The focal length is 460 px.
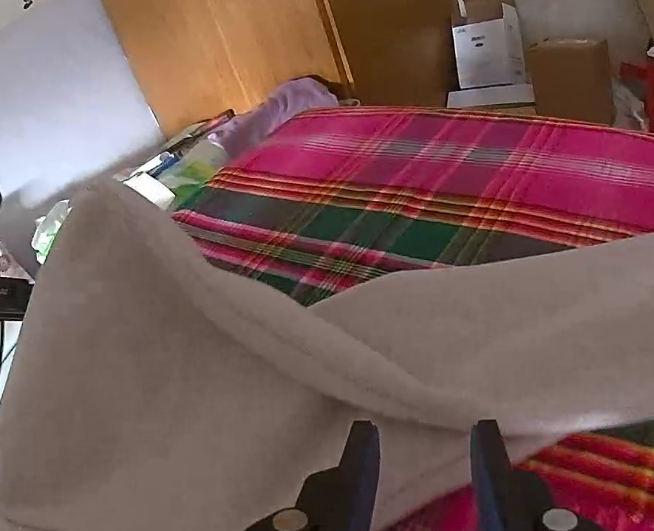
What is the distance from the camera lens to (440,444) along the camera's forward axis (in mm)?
163

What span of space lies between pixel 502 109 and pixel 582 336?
102.5 centimetres

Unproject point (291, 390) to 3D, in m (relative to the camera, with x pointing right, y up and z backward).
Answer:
(-0.018, -0.057, -0.205)

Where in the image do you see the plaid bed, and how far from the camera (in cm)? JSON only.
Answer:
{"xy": [579, 167], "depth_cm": 28.6}

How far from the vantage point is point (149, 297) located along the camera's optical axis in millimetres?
221

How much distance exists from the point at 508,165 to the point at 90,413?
31.5 centimetres

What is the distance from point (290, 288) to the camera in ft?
0.965

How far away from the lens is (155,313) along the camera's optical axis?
0.221 m

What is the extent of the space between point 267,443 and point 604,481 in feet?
0.472

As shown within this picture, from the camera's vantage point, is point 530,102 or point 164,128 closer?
point 530,102

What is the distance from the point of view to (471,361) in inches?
7.28

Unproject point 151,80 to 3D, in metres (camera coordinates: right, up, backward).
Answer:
(-0.558, 0.564, -1.244)

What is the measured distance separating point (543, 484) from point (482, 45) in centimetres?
120.0

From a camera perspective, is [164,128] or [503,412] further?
[164,128]

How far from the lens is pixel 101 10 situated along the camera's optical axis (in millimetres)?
1134

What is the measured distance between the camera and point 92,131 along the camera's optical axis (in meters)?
1.244

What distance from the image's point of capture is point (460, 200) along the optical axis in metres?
0.302

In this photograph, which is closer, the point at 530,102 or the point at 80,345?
the point at 80,345
